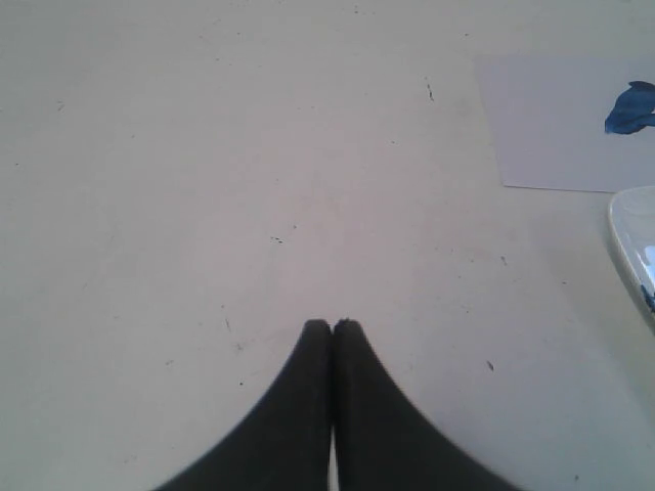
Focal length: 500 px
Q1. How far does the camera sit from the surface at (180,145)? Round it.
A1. roughly 39 centimeters

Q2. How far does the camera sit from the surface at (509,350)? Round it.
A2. roughly 25 centimeters

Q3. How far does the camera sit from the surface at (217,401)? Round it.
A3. roughly 24 centimeters

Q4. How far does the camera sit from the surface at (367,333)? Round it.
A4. roughly 26 centimeters

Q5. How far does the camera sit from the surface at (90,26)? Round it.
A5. roughly 57 centimeters

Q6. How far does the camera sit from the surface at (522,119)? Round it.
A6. roughly 41 centimeters

